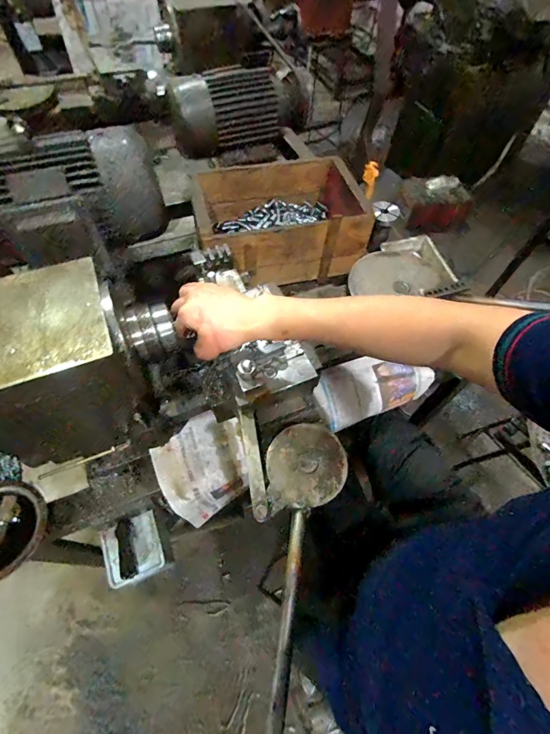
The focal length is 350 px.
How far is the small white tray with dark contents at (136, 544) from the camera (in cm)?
57.1
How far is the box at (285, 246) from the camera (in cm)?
80.6
